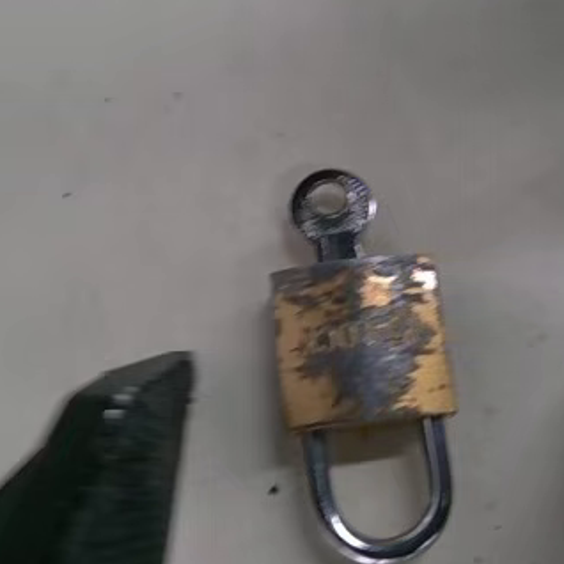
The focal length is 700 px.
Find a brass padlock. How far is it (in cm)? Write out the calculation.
Position in the image: (360, 332)
Endpoints: (334, 170), (392, 563)
Size in pixels = √((392 − 334)² + (563 − 170)²) = 397 px
True size ≈ 5.8 cm
Depth = focal length × true size ÷ size in pixels = 700 × 5.8 ÷ 397 = 10.2 cm
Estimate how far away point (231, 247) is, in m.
0.11
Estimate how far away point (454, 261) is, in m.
0.11
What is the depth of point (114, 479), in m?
0.07
